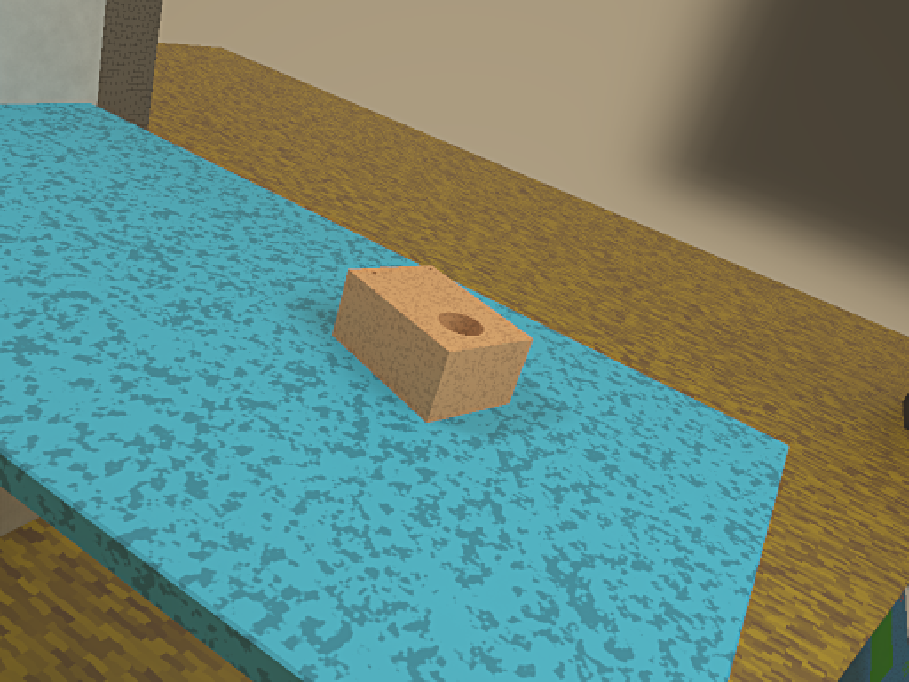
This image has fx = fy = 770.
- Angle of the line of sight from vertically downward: 65 deg
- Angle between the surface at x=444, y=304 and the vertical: 88 deg
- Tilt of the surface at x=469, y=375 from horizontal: 90 deg
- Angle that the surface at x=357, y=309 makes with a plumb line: 0 deg
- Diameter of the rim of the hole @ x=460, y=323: 1.7 inches
